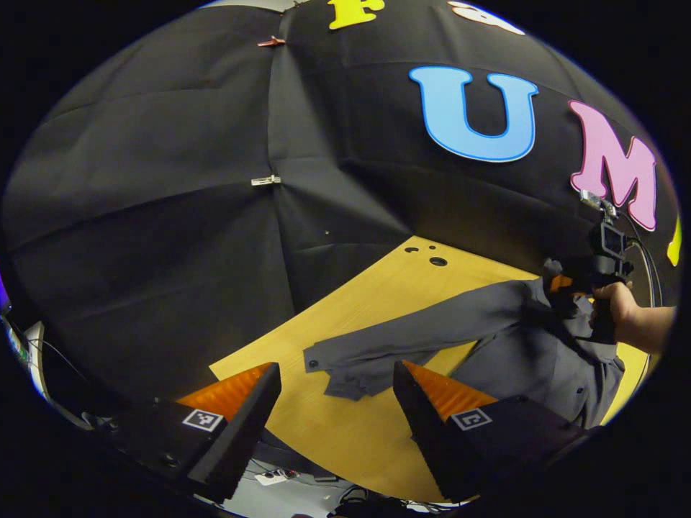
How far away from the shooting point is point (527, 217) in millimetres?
460

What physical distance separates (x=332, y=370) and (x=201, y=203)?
1.839 ft

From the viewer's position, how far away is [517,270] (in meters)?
0.558

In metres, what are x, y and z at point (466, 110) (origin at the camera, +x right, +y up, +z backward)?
(0.306, 0.423, -0.401)

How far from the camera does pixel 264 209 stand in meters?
0.668

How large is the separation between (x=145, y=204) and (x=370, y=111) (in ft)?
2.268

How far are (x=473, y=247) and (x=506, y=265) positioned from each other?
126 mm

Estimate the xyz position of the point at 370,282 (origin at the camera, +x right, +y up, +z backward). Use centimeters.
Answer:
(6.0, -6.4, -55.1)

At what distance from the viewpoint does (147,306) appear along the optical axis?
46.1cm

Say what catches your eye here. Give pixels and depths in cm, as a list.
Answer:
- sleeve (394, 342): 36.3 cm

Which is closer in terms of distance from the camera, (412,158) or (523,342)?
(523,342)

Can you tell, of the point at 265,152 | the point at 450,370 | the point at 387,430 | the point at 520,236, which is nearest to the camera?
the point at 387,430

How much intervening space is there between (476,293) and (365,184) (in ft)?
1.677

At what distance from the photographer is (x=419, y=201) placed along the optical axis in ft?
2.168

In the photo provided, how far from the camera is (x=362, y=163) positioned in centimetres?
68.5

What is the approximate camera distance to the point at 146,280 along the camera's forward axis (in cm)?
45.2

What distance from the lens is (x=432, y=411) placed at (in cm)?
8.2

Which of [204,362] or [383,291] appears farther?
[204,362]
